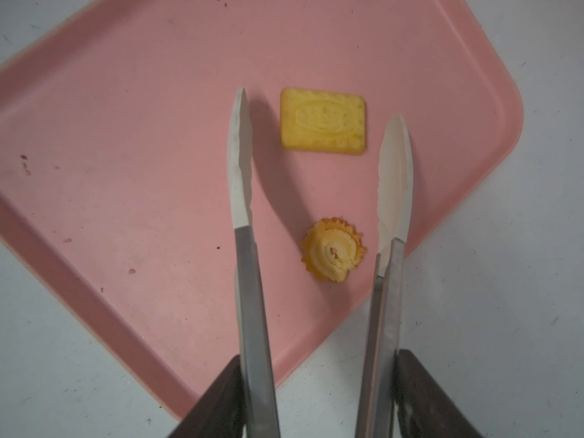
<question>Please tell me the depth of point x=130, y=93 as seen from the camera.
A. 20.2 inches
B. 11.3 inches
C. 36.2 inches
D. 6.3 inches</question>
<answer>D</answer>
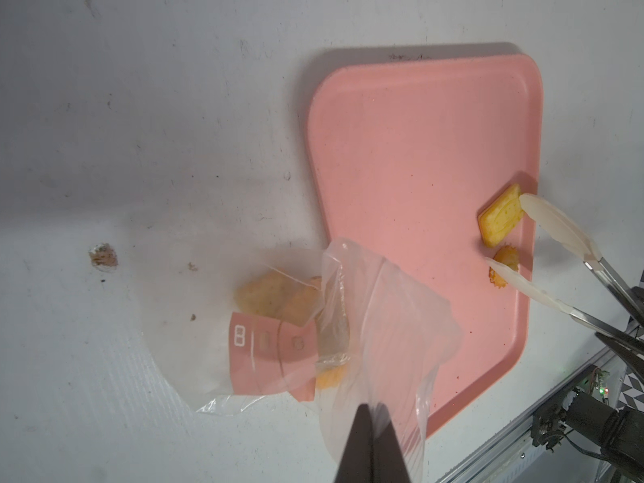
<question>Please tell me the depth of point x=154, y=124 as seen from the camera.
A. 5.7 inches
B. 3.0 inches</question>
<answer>A</answer>
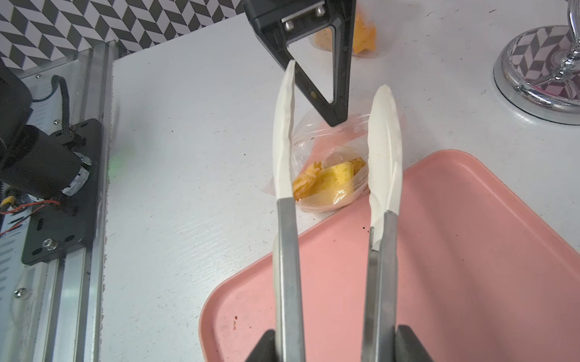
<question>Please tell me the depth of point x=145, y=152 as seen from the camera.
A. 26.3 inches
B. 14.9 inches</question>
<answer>B</answer>
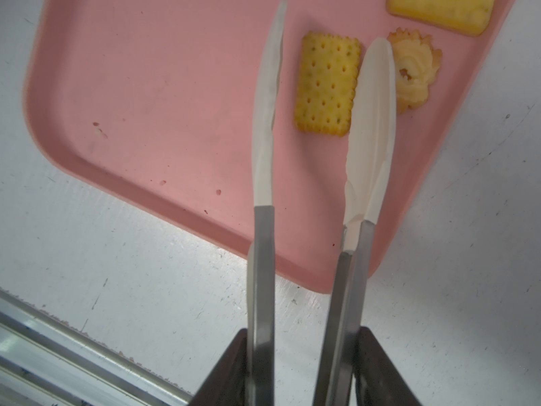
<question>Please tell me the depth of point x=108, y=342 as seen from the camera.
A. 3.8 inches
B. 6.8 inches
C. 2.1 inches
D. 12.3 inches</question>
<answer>B</answer>
